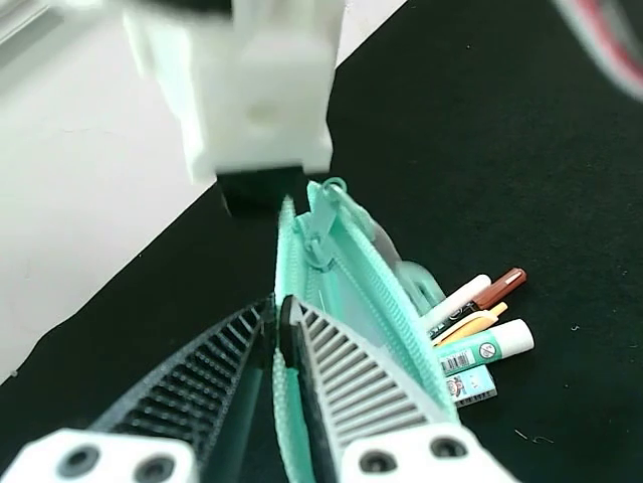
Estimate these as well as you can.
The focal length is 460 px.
**From the camera's point of view, is the point at x=109, y=390 or the teal pouch near x=346, y=278 farther away?**
The point at x=109, y=390.

**I'm trying to tell which is farther from the camera, the point at x=515, y=89 or the point at x=588, y=424.**
The point at x=515, y=89.

**what is distance of the point at x=497, y=298 to the camera
Roughly is fine. Spell it out.**
Twenty-eight centimetres.

**In this picture, how far from the camera is the point at x=628, y=141? Roughly is fine. Spell it out.**
Thirty-two centimetres.

**What's the distance to the point at x=60, y=293 from the camera position? Roughly is fine. Spell it out.**
Forty centimetres.

